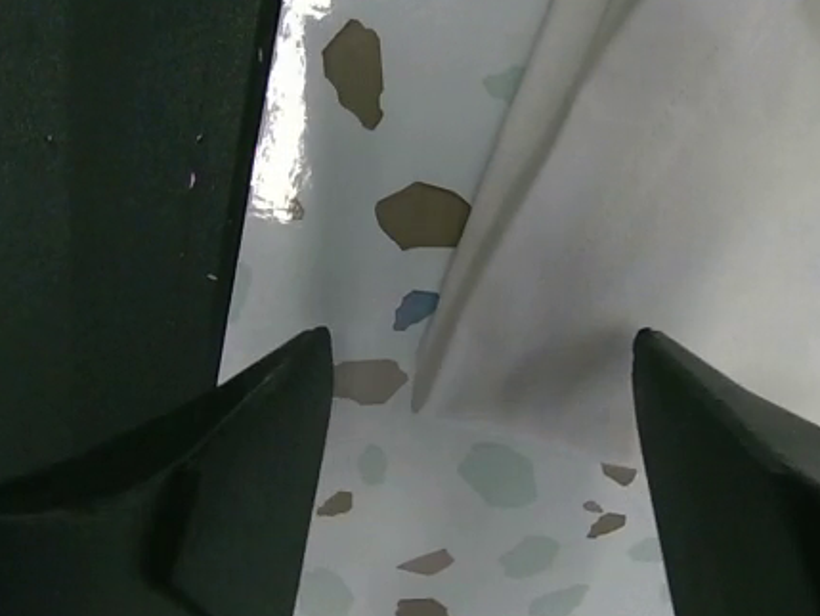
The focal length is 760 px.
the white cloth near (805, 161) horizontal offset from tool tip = Right 0.064 metres
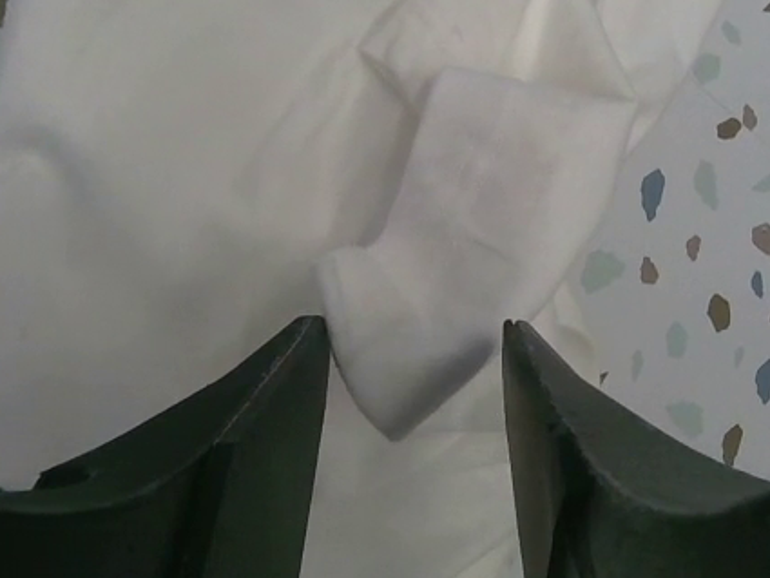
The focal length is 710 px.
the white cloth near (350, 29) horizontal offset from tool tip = Left 0.019 metres
